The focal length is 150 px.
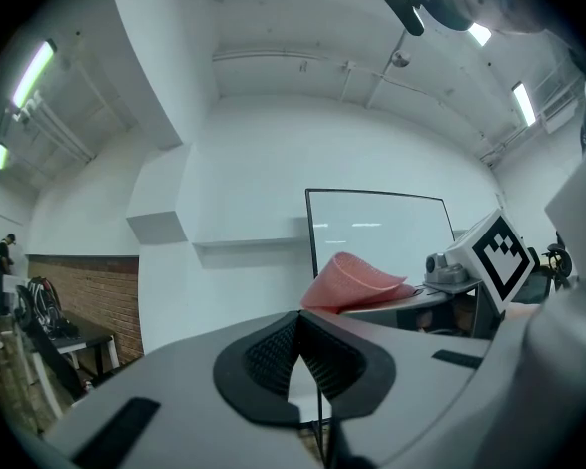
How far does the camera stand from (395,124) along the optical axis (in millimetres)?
1484

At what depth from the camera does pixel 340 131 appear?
1.261m

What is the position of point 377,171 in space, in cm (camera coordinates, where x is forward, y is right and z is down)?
(116.1, 73.5, -55.8)

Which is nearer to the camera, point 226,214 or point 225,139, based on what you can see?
point 226,214

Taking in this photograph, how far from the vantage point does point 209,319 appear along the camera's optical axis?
841 millimetres

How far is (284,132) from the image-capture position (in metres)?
1.164

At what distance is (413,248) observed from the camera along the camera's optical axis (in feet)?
2.623

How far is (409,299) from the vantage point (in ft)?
0.347

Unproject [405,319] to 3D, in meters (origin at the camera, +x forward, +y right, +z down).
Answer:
(0.093, 0.090, 0.067)

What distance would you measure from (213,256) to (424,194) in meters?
1.944

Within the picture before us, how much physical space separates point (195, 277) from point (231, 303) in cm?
28.5

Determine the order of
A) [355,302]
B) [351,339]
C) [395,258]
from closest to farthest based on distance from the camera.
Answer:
[351,339], [355,302], [395,258]

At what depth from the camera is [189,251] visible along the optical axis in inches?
31.45

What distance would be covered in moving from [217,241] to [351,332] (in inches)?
35.87

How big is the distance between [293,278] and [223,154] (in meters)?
1.068

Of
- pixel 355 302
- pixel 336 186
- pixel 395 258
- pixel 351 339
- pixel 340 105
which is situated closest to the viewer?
pixel 351 339

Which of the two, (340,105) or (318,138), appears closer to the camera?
(318,138)

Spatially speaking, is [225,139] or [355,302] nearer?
[355,302]

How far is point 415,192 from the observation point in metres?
1.166

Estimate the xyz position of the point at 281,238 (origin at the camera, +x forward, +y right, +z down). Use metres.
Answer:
(0.889, -0.071, 0.026)

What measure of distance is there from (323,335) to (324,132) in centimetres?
154.8

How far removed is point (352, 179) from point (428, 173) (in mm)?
1118

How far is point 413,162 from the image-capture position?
4.262 ft
